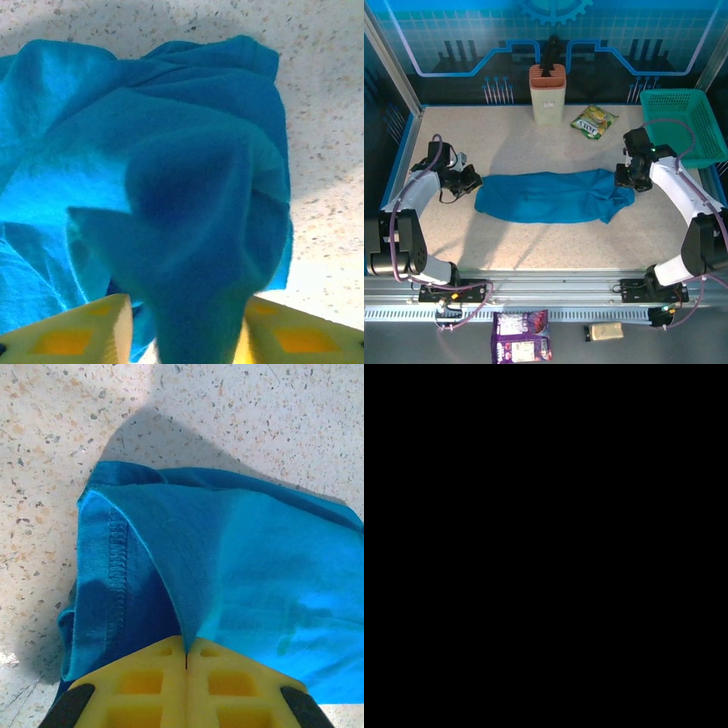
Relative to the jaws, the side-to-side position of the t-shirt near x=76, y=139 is 4.0 cm left.
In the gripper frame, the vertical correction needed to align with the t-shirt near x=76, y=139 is 3.5 cm up.
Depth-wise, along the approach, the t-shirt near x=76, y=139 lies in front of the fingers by 5.3 cm.
